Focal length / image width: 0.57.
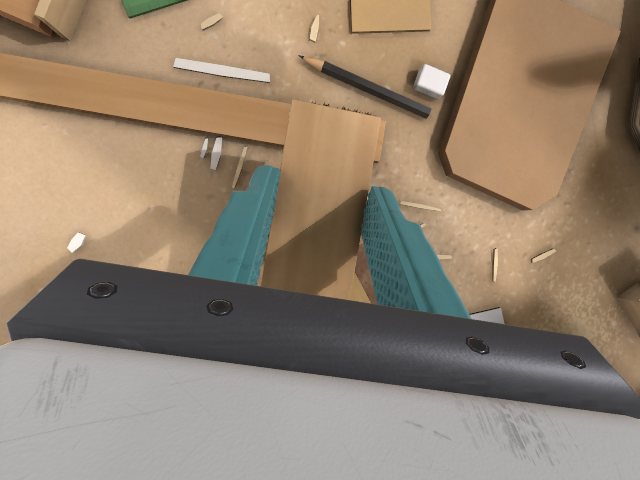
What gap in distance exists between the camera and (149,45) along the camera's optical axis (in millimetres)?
245

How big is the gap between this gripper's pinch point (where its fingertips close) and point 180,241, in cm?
11.8

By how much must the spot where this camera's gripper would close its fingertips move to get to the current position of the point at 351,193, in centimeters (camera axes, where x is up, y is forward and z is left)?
(0.3, 0.0, -1.5)

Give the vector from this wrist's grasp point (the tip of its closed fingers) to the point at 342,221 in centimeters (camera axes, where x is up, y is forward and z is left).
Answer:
(-1.1, 0.0, -1.0)

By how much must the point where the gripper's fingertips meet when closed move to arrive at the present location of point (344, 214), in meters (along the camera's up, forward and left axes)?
(-0.008, 0.000, -0.011)

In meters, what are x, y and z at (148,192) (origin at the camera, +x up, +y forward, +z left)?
(0.032, 0.248, 0.115)

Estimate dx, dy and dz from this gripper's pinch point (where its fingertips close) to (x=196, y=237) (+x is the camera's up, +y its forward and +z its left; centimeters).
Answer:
(-1.9, 6.8, 8.5)

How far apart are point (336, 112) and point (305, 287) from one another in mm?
88

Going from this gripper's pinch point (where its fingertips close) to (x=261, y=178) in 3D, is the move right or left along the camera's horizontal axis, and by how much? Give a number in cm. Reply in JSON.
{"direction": "left", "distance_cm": 2.6}

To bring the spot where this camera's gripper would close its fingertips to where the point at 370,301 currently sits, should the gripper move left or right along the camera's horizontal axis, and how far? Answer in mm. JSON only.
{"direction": "right", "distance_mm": 32}

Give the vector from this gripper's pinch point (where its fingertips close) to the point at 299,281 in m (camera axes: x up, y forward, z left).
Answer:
(-0.041, -0.001, 0.011)

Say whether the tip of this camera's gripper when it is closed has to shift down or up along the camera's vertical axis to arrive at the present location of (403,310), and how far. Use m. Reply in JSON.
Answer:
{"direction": "down", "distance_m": 0.035}

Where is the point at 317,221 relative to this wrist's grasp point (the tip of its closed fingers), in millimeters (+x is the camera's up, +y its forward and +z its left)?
(-11, -1, 2)

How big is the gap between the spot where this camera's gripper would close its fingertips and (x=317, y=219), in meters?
0.010

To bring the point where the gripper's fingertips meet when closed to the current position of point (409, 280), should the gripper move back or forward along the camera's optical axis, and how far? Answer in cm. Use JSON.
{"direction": "back", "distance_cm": 7.3}

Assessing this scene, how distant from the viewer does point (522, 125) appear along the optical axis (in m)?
0.258

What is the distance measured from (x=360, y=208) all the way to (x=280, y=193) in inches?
1.59

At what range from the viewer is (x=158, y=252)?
0.250 m

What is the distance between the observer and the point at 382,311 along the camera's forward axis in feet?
0.252
